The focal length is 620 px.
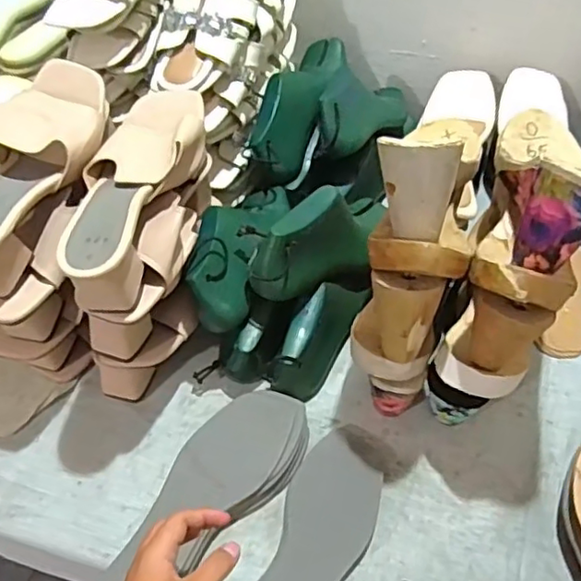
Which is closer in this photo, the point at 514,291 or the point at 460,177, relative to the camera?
the point at 514,291

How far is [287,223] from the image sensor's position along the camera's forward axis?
0.594 metres

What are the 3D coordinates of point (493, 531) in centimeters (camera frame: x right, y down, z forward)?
(19.3, 22.9, 58.4)

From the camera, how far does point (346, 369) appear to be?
70.2 centimetres

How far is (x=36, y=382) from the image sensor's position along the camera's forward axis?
0.669 metres

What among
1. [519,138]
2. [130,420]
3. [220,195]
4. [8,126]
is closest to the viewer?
[8,126]

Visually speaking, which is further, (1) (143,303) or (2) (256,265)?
(2) (256,265)

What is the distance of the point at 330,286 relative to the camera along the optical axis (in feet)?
2.146

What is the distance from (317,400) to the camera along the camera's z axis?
2.195 ft

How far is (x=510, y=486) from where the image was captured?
0.610m

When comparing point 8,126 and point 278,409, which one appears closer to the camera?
point 8,126

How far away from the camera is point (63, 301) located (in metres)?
0.605

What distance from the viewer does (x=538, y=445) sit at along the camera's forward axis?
63.7cm

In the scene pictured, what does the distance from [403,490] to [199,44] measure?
0.500m

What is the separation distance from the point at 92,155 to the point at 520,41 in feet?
1.757

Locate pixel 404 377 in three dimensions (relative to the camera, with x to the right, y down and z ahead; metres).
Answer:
(0.103, 0.079, 0.561)

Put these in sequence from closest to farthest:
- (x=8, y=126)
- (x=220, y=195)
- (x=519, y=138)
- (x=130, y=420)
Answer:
(x=8, y=126) → (x=519, y=138) → (x=130, y=420) → (x=220, y=195)

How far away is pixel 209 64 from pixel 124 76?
126 millimetres

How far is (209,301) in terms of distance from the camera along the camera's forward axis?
595 mm

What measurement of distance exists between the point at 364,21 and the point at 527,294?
0.519m

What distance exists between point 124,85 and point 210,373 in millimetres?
348

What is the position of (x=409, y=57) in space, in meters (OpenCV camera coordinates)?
(0.161, -0.314, 0.841)

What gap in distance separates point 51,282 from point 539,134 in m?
0.471
